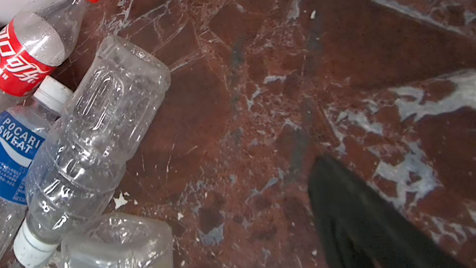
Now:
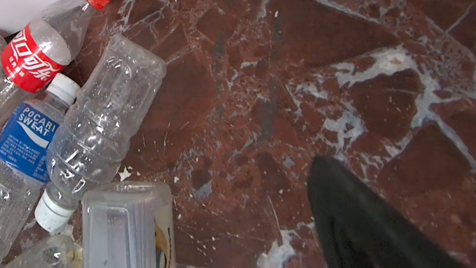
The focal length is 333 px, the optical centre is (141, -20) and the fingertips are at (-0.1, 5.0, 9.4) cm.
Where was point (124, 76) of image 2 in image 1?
[115, 93]
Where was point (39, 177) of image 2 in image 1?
[20, 201]
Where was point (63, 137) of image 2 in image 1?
[43, 161]
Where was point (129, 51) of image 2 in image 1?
[122, 60]
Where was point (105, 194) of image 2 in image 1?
[88, 242]
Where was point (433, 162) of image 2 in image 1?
out of view
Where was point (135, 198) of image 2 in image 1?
[119, 255]
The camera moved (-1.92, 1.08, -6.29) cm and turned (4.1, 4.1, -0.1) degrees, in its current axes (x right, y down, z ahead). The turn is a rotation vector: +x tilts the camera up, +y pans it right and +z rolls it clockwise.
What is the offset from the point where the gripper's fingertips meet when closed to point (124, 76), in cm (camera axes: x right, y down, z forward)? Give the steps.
Same point in image 1: (115, 93)
Lens distortion: small
With the camera's turn undone = (115, 93) rotated by (-4.1, -4.1, 0.1) degrees = (90, 121)
Disparity in y = 121 - 76 = 45 px
Pixels from centre = 121 - (-20) = 141 px
Depth = (focal length * move down - pixels from centre * move ahead) / disparity = (333 * 1.08 - 141 * (-6.29)) / 45 = (359.64 - (-886.89)) / 45 = 1246.53 / 45 = 27.7 cm
Right of the camera ~ -1.4 cm
Down from the camera ~ 7.5 cm
From the fingertips = (right, down, depth) - fingertips = (-1.4, 7.5, 27.7) - (-0.1, 5.0, 9.4) = (-1.3, 2.5, 18.3) cm
Would closing now pinch that exact spot? no
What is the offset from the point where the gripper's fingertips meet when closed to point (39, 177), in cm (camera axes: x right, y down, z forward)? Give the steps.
Same point in image 1: (20, 201)
Lens distortion: small
With the camera's turn undone = (20, 201) rotated by (-4.1, -4.1, 0.1) degrees = (-16, 244)
Disparity in y = 244 - 177 = 67 px
Pixels from centre = 244 - (-20) = 264 px
Depth = (focal length * move down - pixels from centre * move ahead) / disparity = (333 * 1.08 - 264 * (-6.29)) / 67 = (359.64 - (-1660.56)) / 67 = 2020.2 / 67 = 30.2 cm
Right of the camera ~ -9.2 cm
Down from the camera ~ 16.8 cm
From the fingertips = (right, down, depth) - fingertips = (-9.2, 16.8, 30.2) - (-0.1, 5.0, 9.4) = (-9.1, 11.8, 20.8) cm
Would closing now pinch that exact spot? no
